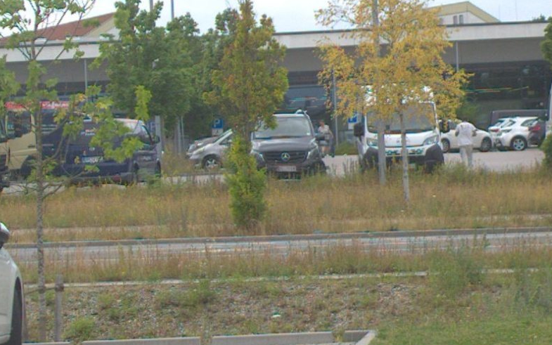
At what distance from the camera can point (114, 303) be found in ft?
92.1

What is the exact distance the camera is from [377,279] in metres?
28.2

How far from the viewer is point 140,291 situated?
28459 mm

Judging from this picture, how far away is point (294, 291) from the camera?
28.0 meters

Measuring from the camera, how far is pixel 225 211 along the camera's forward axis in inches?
2051

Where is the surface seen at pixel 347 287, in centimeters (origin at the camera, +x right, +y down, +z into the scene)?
(83, 132, 2800)

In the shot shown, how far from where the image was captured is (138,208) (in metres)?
53.2

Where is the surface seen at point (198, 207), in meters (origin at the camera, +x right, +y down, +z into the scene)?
(-1.70, 0.77, 53.00)

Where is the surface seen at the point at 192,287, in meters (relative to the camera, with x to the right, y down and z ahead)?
(-0.98, 1.35, 28.38)

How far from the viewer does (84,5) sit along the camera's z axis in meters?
24.3

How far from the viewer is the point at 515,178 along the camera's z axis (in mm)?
58871

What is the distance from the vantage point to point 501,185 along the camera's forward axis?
186ft
